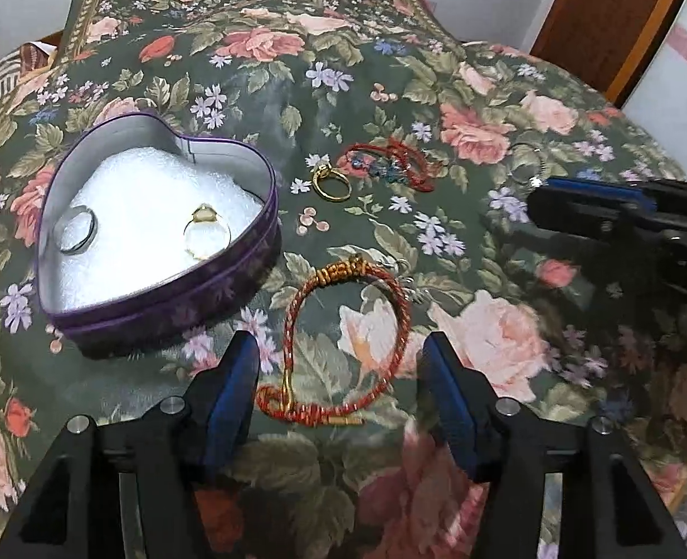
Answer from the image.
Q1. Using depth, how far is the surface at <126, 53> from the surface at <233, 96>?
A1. I'd say 12 centimetres.

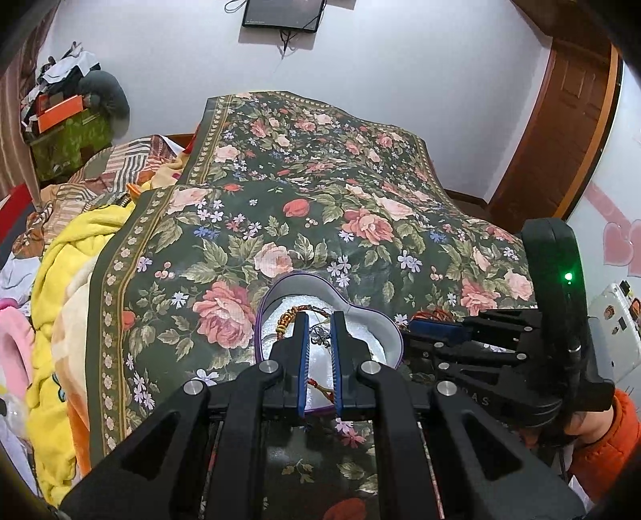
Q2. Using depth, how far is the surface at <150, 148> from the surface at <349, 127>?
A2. I'd say 72 centimetres.

